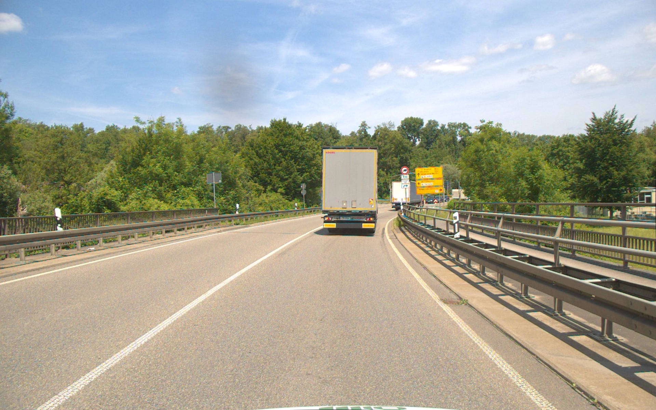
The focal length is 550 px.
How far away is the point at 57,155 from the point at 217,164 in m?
39.7

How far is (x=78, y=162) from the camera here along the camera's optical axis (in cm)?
6951

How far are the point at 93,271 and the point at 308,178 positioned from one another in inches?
2207

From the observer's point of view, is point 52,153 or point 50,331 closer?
point 50,331

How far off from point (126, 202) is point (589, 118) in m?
58.1

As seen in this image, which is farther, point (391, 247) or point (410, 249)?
point (391, 247)

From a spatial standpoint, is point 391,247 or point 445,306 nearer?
point 445,306

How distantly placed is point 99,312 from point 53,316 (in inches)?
22.9

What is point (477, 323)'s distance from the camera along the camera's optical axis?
7.07 m

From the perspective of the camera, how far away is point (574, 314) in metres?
7.06

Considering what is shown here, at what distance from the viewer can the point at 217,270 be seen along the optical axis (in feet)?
40.2

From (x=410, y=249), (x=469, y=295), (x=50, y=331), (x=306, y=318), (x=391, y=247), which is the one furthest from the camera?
(x=391, y=247)

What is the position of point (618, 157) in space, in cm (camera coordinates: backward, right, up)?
(-6720, 3481, 516)

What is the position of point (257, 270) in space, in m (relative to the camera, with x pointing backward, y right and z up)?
(-12.36, -1.69, -1.47)

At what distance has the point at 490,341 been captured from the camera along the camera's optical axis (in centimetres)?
603

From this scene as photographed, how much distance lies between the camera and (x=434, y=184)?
6106 cm

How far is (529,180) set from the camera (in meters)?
28.8

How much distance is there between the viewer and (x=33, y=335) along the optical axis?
6.27 m

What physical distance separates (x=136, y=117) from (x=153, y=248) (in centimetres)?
2883

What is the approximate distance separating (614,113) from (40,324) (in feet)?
244

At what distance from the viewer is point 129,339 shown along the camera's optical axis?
6.17 meters

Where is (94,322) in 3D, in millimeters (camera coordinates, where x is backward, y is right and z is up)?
(-7006, -3031, -1455)

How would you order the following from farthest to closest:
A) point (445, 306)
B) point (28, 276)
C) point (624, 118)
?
point (624, 118)
point (28, 276)
point (445, 306)
